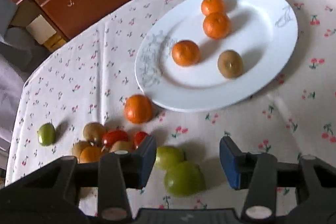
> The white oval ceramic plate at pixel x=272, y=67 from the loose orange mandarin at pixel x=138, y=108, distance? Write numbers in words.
Six inches.
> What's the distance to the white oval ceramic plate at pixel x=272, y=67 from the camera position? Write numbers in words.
Nine inches.
